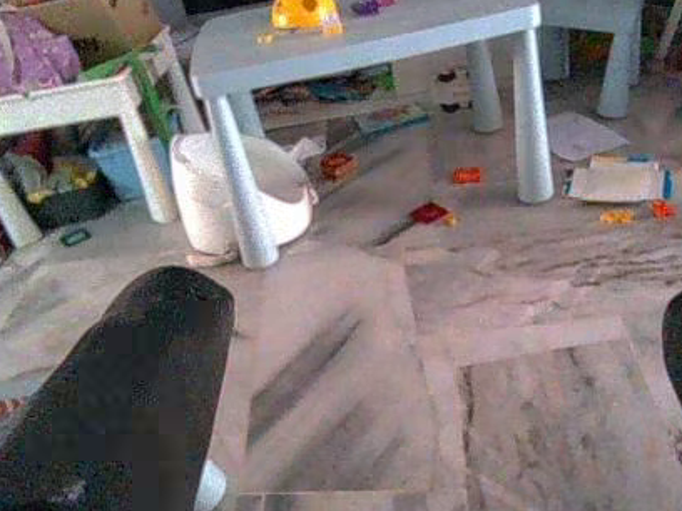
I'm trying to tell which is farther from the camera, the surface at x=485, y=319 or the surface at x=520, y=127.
That's the surface at x=520, y=127.
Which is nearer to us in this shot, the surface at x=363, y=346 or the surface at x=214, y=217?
The surface at x=363, y=346 is the nearer one.
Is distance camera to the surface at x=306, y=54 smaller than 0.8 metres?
no
